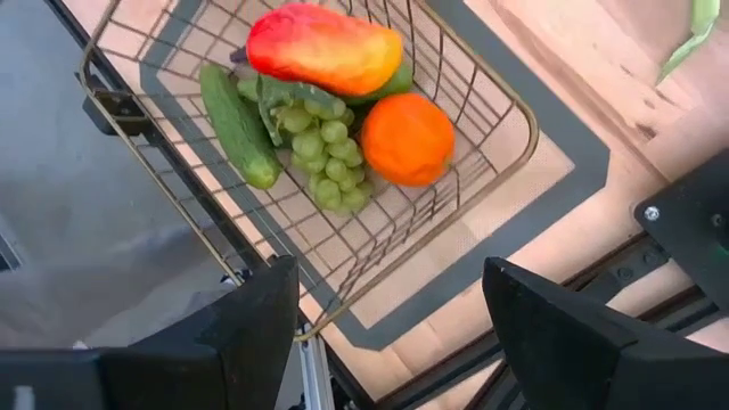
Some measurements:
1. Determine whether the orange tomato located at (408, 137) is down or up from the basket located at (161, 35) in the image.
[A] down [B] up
[A] down
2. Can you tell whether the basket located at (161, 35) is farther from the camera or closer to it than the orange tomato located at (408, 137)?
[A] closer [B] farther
[B] farther
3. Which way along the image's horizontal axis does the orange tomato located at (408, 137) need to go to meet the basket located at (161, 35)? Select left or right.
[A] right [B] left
[B] left
